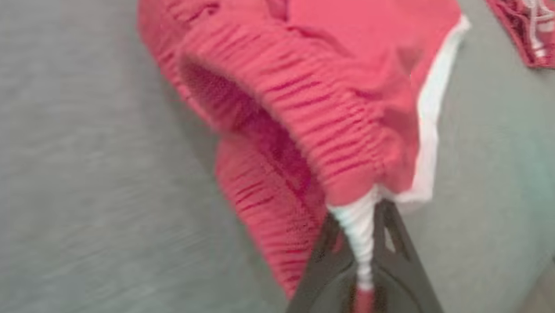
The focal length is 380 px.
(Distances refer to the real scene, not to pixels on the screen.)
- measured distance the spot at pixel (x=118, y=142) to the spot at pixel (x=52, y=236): 0.039 meters
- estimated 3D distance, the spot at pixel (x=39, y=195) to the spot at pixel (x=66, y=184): 0.008 meters
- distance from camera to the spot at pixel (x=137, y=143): 0.157 meters
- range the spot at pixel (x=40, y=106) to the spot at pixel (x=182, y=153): 0.048 meters
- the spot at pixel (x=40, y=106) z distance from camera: 0.148 meters
